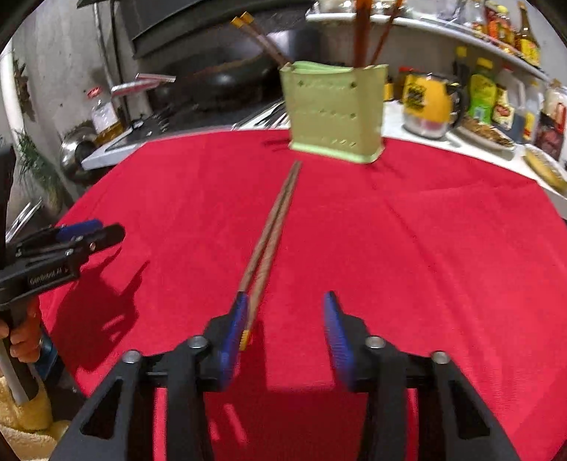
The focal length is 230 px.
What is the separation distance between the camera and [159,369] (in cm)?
6.2

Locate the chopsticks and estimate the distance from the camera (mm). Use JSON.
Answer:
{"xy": [271, 233], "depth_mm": 211}

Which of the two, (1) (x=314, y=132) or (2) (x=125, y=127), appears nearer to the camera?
(1) (x=314, y=132)

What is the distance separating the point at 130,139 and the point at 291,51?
0.679m

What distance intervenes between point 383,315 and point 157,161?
0.482m

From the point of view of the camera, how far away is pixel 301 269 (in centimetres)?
18.1

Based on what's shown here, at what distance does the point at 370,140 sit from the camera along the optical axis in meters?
0.276

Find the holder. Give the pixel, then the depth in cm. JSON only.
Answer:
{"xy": [334, 115], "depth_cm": 27.1}

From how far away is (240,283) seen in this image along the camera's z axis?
174mm

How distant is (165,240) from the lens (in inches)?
8.97

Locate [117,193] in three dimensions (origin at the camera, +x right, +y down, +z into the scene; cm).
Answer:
(-31.8, -7.6, 34.9)

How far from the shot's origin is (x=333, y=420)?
9.6 cm

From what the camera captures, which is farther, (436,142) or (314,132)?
(436,142)

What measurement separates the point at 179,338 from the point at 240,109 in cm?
62.2

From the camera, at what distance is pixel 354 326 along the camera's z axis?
0.271 ft

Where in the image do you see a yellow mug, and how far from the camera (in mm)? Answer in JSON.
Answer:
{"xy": [431, 100], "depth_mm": 300}

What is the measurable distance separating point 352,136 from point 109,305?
349mm

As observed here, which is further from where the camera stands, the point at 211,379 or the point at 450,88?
the point at 450,88

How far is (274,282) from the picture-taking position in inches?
6.86

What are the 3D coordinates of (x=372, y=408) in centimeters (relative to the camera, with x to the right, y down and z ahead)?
(2.4, 4.8, 4.4)
